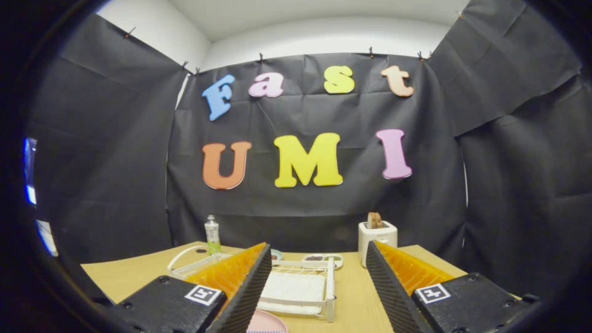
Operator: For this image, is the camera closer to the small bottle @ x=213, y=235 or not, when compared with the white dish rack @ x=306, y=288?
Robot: no
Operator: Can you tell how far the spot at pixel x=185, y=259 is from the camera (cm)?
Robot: The depth is 64.2 cm.
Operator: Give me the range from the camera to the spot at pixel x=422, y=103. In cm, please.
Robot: Close to 94.5 cm.
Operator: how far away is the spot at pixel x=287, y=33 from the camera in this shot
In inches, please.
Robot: Looks like 54.4 in.
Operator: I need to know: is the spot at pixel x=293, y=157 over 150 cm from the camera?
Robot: no
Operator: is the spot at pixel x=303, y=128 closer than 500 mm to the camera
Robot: no
